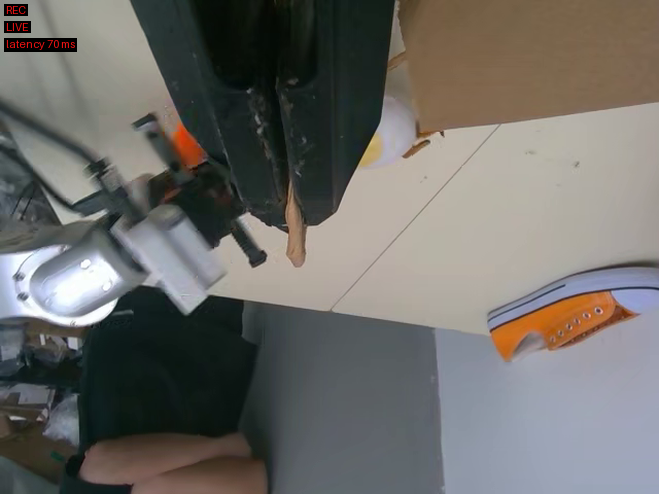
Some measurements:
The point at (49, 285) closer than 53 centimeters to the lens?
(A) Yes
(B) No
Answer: A
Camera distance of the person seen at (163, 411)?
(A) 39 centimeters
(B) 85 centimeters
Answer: B
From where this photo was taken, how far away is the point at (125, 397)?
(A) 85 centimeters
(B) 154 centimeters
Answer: A
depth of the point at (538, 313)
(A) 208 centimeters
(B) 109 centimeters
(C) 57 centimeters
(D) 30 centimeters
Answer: C
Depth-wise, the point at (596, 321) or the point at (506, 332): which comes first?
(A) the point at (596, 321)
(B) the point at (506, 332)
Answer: A
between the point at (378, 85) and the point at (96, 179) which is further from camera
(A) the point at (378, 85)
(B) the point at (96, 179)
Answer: B
